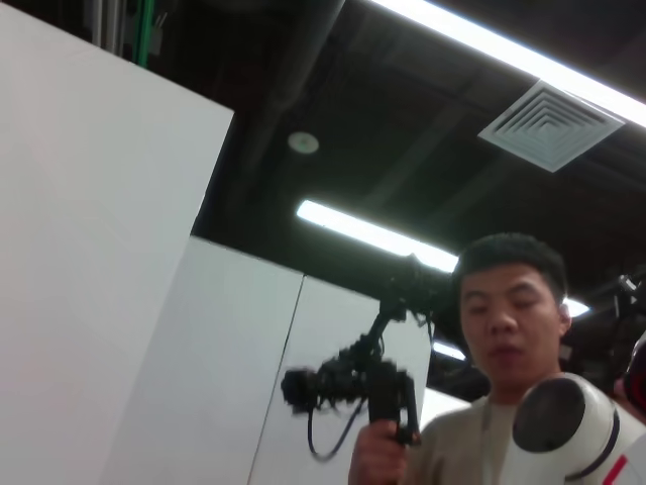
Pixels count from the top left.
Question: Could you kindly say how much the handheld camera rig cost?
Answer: Sorry, the photo can't show that.

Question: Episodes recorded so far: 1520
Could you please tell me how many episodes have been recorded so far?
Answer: So far, 1520 episodes have been recorded.

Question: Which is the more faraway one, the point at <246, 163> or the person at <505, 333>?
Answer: It would be the point at <246, 163>.

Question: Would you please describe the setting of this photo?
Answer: It is an indoor space with white wall panels and a dark, exposed ceiling.

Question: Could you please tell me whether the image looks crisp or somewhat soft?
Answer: Somewhat soft and blurry.

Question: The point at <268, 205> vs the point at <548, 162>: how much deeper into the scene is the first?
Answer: Depth difference is 3.5 ft.

